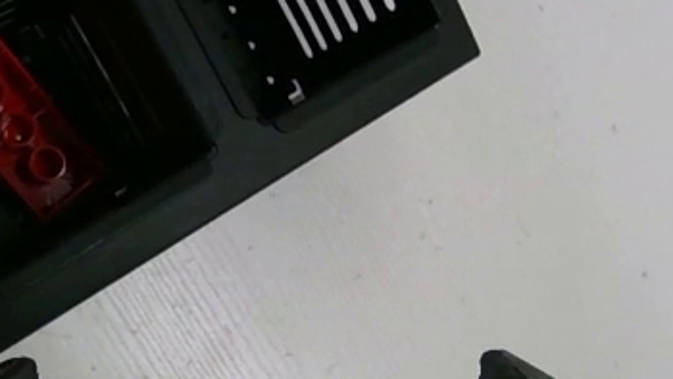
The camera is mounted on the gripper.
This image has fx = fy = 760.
Query: Taking max over x of the image's centre point and the black bin at (x=49, y=285), which would be picked, the centre or the object?
A. the object
B. the centre
Result: B
Query: Rotate the picture 90 degrees anticlockwise: which edge, bottom or top, is the black bin at (x=49, y=285) now closer to?
A. bottom
B. top
Result: A
